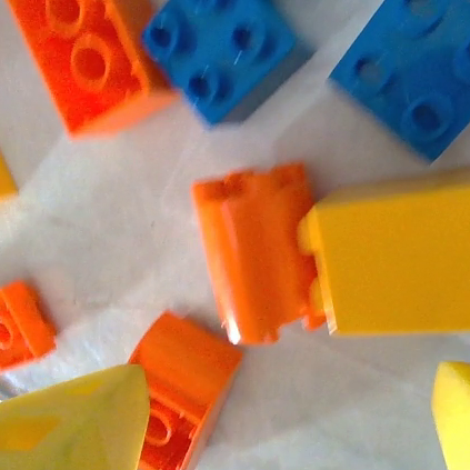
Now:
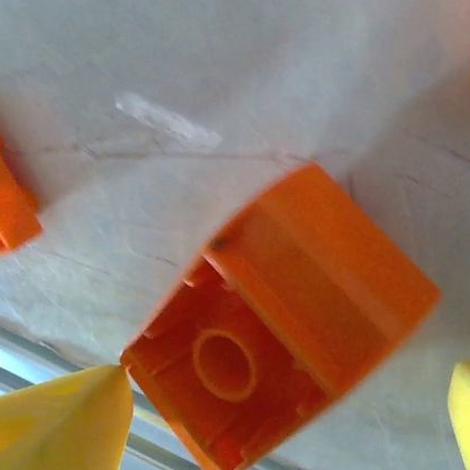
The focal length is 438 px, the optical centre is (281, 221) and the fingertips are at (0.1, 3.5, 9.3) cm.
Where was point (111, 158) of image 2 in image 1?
[92, 307]
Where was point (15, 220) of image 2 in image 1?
[40, 341]
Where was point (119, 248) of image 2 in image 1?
[97, 355]
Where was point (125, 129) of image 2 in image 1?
[98, 293]
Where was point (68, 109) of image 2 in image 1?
[71, 283]
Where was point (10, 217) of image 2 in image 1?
[38, 339]
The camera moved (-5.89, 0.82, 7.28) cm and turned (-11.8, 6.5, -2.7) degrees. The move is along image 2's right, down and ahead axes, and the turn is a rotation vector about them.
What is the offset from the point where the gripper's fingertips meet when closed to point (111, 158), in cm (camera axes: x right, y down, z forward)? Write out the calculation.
In image 1: (92, 307)
Lens distortion: small
Corrected for the turn = (92, 307) rotated by (11.8, -6.5, 2.7) degrees = (32, 207)
Parallax in x = 32 - 111 = -79 px
Pixels from centre = 32 - 281 = -249 px
Depth = (focal length * move right - pixels from centre * move ahead) / parallax = (438 * (-5.89) - (-249) * 7.28) / (-79) = (-2579.82 - (-1812.72)) / (-79) = -767.1 / (-79) = 9.7 cm
Right of the camera = (x - centre x) * depth / focal length = (111 - 281) * 9.7 / 438 = -3.8 cm
Down from the camera = (y - centre y) * depth / focal length = (158 - 221) * 9.7 / 438 = -1.4 cm
From the fingertips = (right, down, depth) - fingertips = (-3.8, -1.4, 9.7) - (0.1, 3.5, 9.3) = (-3.9, -4.9, 0.4) cm
Would the fingertips close on that exact spot? no
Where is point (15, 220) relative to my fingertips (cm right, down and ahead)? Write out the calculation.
In image 1: (40, 341)
Lens distortion: small, but the point shifts too little to triangulate reliably
Depth: about 9.1 cm
Right of the camera = (x - centre x) * depth / focal length = (15 - 281) * 9.1 / 438 = -5.5 cm
Down from the camera = (y - centre y) * depth / focal length = (220 - 221) * 9.1 / 438 = 0.0 cm
From the fingertips = (right, down, depth) - fingertips = (-5.5, 0.0, 9.1) - (0.1, 3.5, 9.3) = (-5.6, -3.5, -0.2) cm
Would the fingertips close on that exact spot? no
